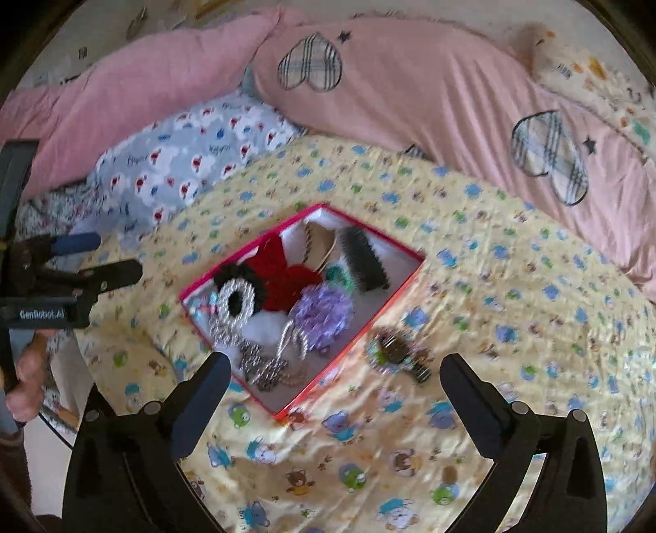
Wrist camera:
In camera coordinates, the watch at (x=395, y=352) has a depth of 287 millimetres.
The estimated depth of the spot at (x=502, y=131) from the camera is 352 millimetres.
Seen from the camera, the spot at (x=522, y=207) lies at a depth of 387 millimetres.
The estimated depth of the spot at (x=347, y=470) from the camera is 184 millimetres.
The spot at (x=485, y=281) sits 347 millimetres from the camera.
